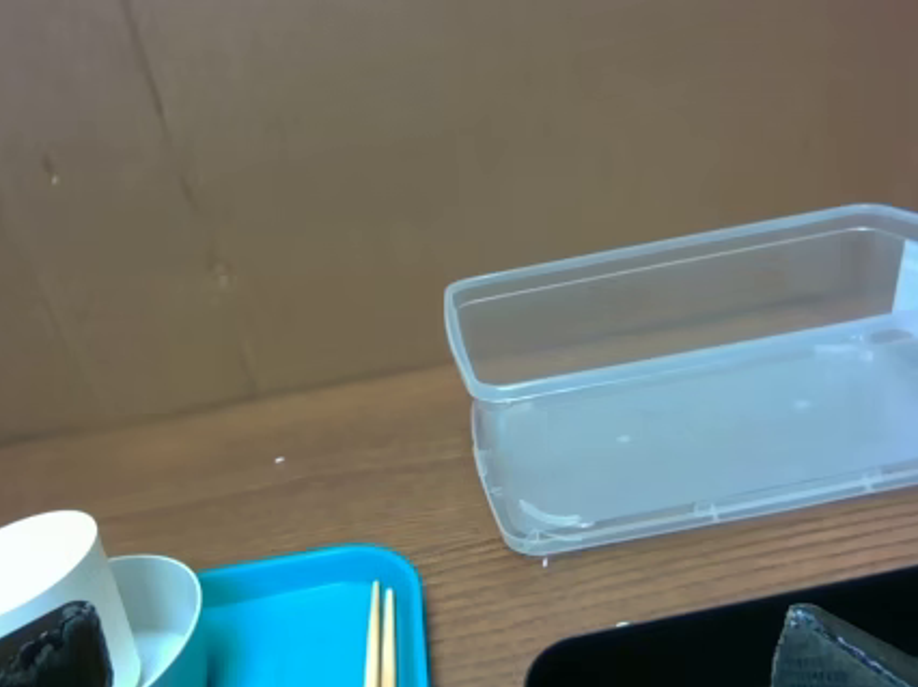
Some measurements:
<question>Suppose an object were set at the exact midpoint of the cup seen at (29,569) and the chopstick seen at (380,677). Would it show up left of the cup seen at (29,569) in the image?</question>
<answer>no</answer>
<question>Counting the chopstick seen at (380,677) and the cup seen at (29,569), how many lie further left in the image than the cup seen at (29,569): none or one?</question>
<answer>none</answer>
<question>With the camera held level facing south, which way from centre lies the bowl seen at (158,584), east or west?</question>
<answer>east</answer>
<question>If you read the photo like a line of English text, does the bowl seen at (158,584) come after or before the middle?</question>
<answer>before</answer>
